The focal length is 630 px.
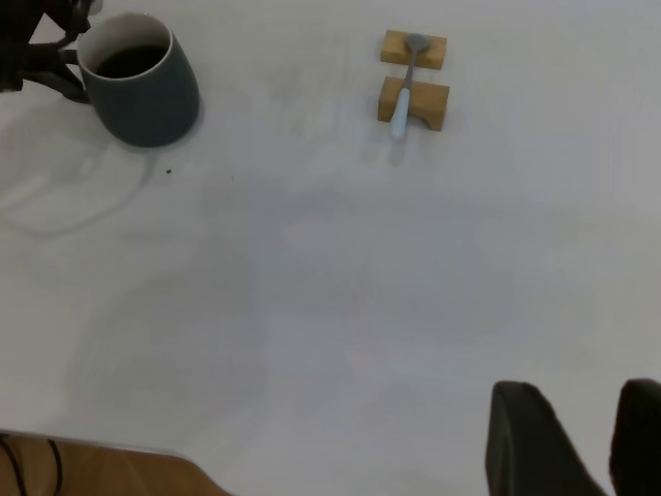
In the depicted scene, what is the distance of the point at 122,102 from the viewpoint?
0.52 meters

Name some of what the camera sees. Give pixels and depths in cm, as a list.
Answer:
- spoon (401, 98): 54.6 cm

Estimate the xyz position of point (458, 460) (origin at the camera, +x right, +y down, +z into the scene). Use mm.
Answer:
(92, 143, 439)

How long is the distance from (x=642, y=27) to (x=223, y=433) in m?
0.55

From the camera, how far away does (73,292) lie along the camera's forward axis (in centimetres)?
50.8

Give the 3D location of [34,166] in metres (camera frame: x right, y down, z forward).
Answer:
(-0.260, -0.078, 0.567)

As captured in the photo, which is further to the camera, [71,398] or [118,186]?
[118,186]

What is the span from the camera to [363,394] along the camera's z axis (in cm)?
46.2

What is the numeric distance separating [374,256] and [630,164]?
9.45 inches

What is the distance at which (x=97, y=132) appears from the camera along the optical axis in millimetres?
583

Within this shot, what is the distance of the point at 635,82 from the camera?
1.942 ft

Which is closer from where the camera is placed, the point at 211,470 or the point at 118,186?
the point at 211,470

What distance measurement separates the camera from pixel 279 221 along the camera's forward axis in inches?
20.99

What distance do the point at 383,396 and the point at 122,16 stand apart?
1.249ft

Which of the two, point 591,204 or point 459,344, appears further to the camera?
point 591,204

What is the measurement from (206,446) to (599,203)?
37.2cm

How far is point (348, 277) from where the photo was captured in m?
0.51

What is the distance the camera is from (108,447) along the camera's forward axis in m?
0.45
